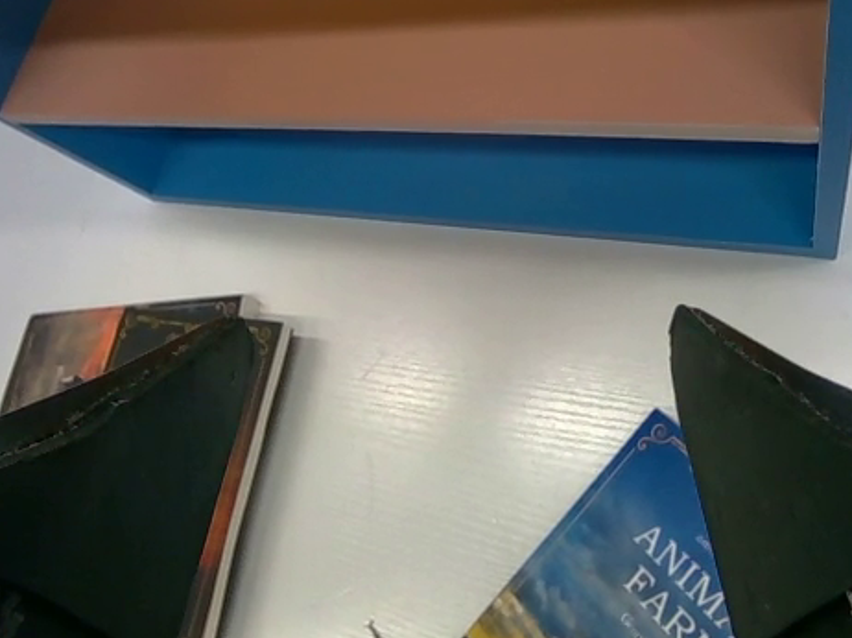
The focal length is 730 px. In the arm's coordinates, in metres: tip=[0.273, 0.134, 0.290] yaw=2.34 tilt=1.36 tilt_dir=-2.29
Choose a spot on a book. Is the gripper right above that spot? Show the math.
Book: at (620, 594)
Where the gripper would land: (671, 487)
Error right in the picture: about -0.030 m
Error up in the picture: about -0.047 m
Picture right, in the arm's axes = (cos(yaw), sin(yaw)) = (cos(2.34), sin(2.34)) = (-0.696, 0.718)
Picture up, in the arm's axes = (-sin(yaw), cos(yaw)) = (-0.718, -0.696)
Move = error right * picture right + error up * picture up = -0.030 * (-0.696, 0.718) + (-0.047) * (-0.718, -0.696) = (0.055, 0.011) m
Target = tip + move = (0.273, 0.134) + (0.055, 0.011) = (0.328, 0.145) m
Length of the move = sqrt(0.055^2 + 0.011^2) = 0.056 m
Lined up (within 0.02 m)? 0.056 >= 0.02, so no
